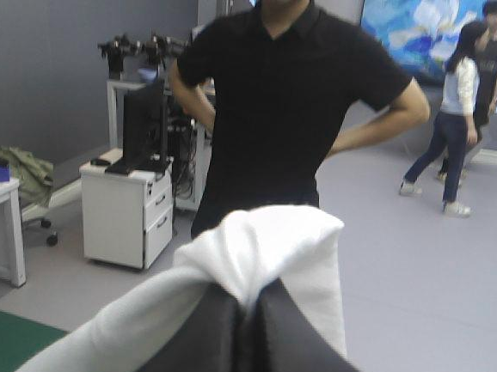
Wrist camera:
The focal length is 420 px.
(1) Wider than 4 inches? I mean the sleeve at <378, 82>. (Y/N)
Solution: Y
